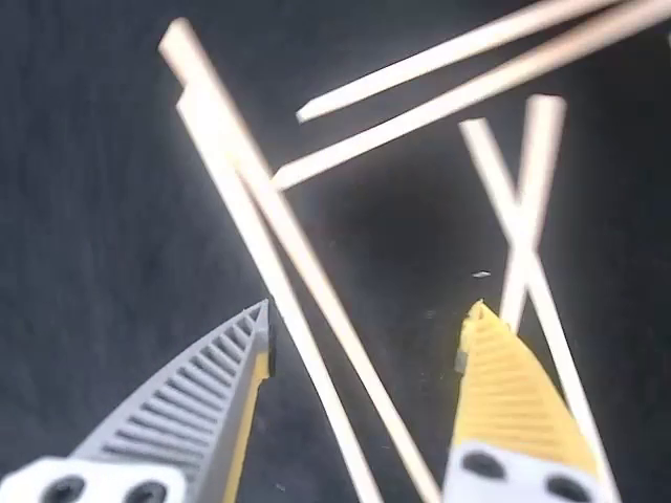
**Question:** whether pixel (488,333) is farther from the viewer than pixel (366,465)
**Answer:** no

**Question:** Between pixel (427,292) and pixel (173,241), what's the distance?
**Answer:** around 8.6 cm

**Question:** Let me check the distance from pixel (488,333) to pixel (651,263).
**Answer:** around 8.1 cm

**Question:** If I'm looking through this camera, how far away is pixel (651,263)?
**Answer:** around 15.6 cm

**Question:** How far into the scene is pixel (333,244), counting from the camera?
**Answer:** around 15.7 cm

